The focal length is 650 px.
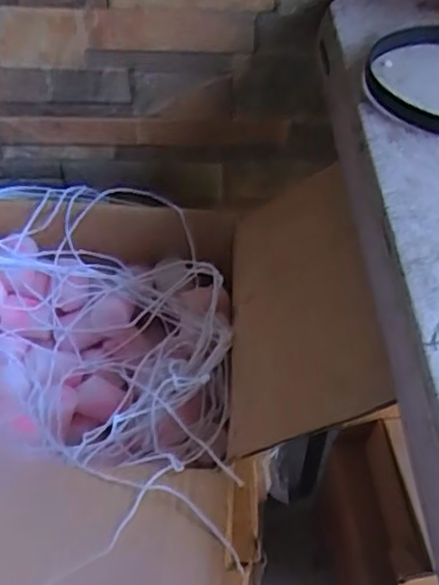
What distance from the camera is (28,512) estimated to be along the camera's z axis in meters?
0.412

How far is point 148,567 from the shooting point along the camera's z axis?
0.371 metres

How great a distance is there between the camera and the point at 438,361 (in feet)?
0.977

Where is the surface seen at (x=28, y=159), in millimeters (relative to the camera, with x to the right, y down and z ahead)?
(-196, -135, 706)

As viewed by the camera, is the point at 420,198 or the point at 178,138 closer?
the point at 420,198

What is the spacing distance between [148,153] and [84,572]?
0.438 metres

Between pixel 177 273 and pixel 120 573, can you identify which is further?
pixel 177 273

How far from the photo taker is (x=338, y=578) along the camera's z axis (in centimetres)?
92.6

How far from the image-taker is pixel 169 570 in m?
0.371

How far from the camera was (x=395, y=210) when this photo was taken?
0.367 meters

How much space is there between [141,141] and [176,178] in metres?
0.059

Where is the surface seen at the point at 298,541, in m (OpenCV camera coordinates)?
(0.123, 0.389, 0.968)

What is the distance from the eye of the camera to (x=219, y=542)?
38.9cm

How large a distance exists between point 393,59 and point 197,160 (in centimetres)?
26.5

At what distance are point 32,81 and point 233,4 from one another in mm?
202

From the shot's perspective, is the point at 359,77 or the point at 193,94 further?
the point at 193,94

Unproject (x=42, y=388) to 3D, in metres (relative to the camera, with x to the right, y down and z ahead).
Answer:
(-0.153, 0.084, 0.570)

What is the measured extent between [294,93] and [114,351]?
0.290 m

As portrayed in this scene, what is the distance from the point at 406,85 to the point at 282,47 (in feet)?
0.507

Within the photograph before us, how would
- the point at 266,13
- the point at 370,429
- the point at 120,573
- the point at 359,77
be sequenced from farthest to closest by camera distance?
the point at 370,429 > the point at 266,13 > the point at 359,77 > the point at 120,573

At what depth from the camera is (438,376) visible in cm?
29.2

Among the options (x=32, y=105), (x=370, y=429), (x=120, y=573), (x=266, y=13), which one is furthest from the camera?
(x=370, y=429)

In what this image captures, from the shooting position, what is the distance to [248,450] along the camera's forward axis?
43.0 centimetres
